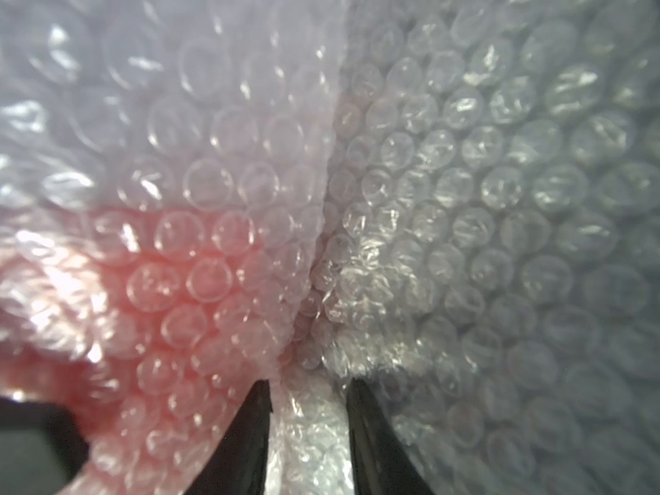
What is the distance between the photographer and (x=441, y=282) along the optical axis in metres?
0.08

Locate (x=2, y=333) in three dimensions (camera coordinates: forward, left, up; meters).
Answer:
(0.057, 0.074, -0.018)

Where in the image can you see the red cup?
(174, 291)

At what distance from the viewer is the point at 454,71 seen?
7.6 cm

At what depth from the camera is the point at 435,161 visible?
0.264ft

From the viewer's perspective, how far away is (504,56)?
0.07m

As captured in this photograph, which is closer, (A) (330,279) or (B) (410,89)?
(B) (410,89)

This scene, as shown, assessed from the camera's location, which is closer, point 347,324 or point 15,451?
point 15,451

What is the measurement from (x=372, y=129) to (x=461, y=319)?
58 millimetres

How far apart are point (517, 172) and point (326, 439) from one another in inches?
3.94

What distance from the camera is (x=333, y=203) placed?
3.82 inches

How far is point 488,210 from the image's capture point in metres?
0.08

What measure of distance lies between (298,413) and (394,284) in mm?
61

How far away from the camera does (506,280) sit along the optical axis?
7.8 centimetres

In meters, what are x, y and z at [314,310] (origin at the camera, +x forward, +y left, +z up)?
(0.105, 0.006, -0.022)

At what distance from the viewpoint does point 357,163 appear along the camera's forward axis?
90 mm

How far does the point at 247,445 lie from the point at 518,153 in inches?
3.69
